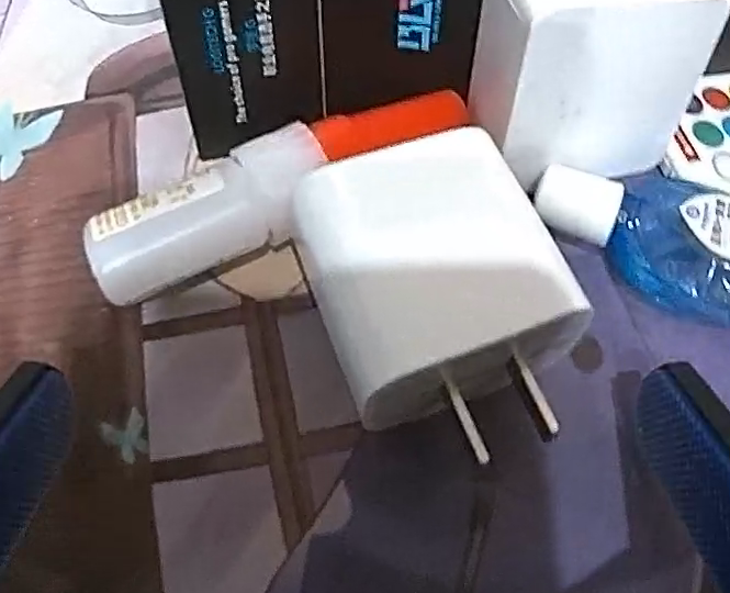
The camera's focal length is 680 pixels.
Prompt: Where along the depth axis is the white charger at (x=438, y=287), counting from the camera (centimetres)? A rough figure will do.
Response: 11 cm

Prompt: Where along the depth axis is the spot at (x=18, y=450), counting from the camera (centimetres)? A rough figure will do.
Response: 9 cm

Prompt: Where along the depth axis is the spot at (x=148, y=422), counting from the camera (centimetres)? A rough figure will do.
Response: 12 cm

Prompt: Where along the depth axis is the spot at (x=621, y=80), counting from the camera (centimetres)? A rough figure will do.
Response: 12 cm

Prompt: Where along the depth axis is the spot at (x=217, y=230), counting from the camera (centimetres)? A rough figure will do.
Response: 12 cm

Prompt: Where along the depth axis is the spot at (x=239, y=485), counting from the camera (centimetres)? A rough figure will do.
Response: 12 cm

